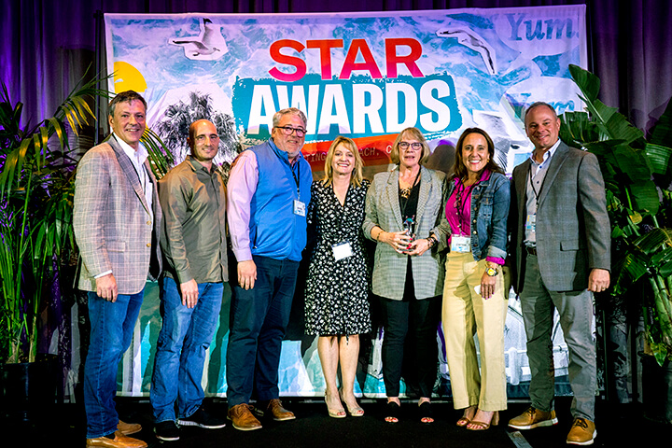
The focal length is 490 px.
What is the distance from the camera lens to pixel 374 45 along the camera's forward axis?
3852 mm

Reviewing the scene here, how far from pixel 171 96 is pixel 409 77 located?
185cm

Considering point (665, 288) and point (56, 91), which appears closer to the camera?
point (665, 288)

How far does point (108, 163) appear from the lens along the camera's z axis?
2.62 metres

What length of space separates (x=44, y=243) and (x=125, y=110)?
4.09 ft

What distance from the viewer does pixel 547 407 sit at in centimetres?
302

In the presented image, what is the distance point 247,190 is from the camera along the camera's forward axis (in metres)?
3.11

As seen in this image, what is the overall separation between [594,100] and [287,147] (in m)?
2.04

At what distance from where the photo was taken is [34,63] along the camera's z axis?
393cm

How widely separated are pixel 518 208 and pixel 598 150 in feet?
2.09

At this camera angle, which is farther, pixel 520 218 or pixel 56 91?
pixel 56 91

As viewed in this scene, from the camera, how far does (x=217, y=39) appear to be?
3.85 m

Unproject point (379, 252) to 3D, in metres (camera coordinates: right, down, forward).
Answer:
(0.29, 0.19, 3.29)

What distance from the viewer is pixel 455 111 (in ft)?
12.5

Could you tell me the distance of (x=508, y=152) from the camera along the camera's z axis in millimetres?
3789

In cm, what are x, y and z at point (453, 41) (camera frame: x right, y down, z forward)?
(91, -142, 384)

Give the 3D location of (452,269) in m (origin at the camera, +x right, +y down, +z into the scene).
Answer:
(0.72, 0.28, 3.07)

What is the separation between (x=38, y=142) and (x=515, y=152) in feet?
10.8

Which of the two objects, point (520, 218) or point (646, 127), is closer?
point (520, 218)

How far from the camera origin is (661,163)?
3168mm

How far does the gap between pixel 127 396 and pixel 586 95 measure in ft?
12.8
